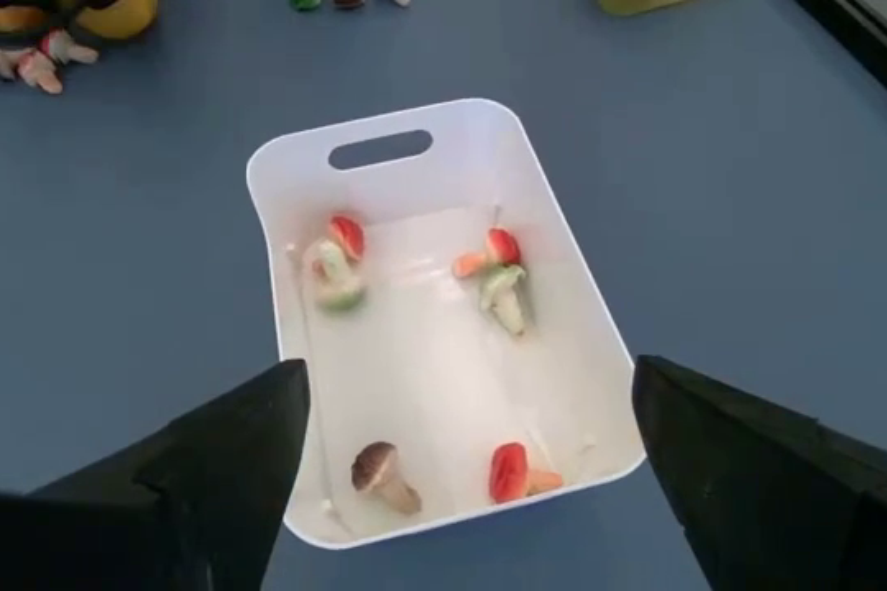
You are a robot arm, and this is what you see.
The axial distance from the jaws to the white tray at (434, 312) is 18.4 centimetres.
